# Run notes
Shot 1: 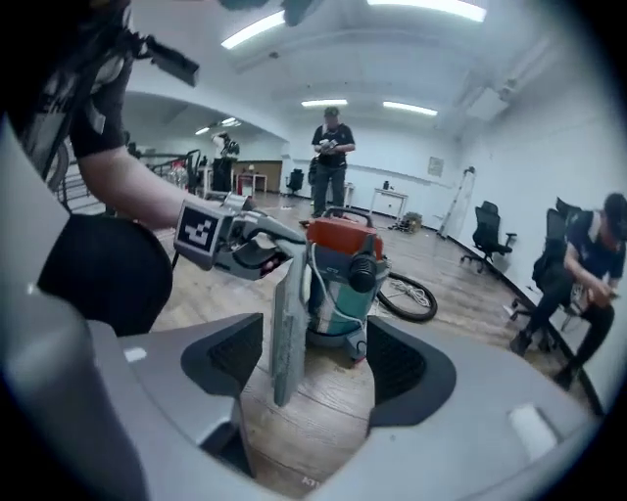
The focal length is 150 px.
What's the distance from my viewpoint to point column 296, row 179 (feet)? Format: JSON {"estimate_ft": 17}
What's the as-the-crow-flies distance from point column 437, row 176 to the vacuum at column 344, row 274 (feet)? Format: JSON {"estimate_ft": 18}
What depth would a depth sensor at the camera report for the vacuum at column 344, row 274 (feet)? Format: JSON {"estimate_ft": 1}
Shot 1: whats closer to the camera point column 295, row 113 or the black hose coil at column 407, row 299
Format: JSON {"estimate": "black hose coil at column 407, row 299"}
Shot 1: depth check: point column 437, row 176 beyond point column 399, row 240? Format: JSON {"estimate": true}
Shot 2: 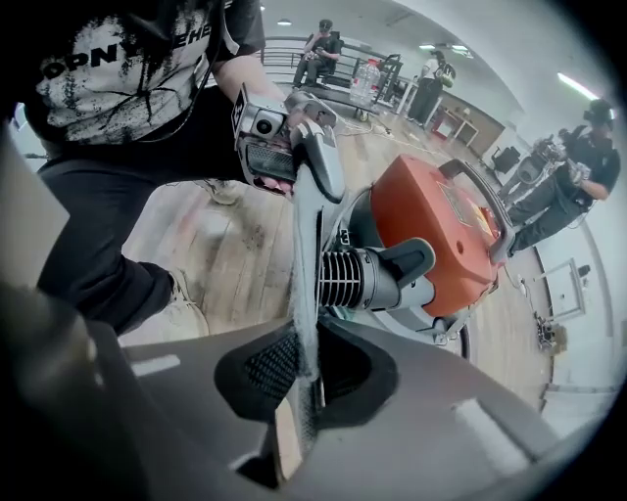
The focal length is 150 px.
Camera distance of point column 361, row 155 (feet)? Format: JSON {"estimate_ft": 3}
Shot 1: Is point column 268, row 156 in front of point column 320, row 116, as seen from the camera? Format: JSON {"estimate": false}
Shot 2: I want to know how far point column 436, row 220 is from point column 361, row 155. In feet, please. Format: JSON {"estimate_ft": 3}
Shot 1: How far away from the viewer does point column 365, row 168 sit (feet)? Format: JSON {"estimate_ft": 15}
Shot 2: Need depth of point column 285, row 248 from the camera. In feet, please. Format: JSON {"estimate_ft": 2}
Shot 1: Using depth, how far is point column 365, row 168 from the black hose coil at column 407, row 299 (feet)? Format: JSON {"estimate_ft": 16}
